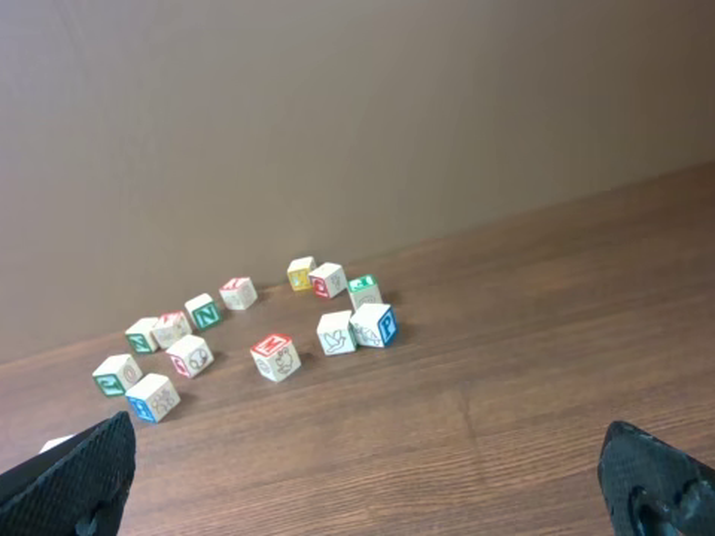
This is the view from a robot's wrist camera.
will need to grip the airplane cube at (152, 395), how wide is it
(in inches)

1.5 in

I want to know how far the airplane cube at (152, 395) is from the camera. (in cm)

43.3 cm

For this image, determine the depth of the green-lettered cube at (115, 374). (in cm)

48.8 cm

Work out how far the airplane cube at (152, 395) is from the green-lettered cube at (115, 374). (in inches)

3.3 in

